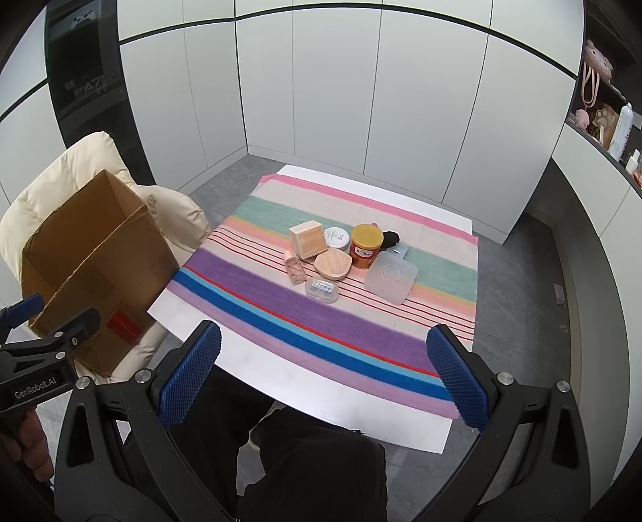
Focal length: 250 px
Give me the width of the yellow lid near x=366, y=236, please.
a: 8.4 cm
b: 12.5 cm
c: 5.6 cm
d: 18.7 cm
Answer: c
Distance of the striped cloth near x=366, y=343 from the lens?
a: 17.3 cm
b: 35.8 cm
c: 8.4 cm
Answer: b
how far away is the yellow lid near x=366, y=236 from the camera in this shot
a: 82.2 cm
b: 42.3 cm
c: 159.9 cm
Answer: b
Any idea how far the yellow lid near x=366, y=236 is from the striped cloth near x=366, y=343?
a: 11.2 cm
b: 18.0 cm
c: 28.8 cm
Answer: b
